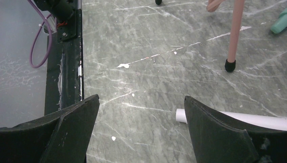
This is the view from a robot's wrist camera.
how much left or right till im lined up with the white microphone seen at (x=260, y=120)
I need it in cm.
19.6 to the right
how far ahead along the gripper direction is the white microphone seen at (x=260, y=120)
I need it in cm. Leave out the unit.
2.4
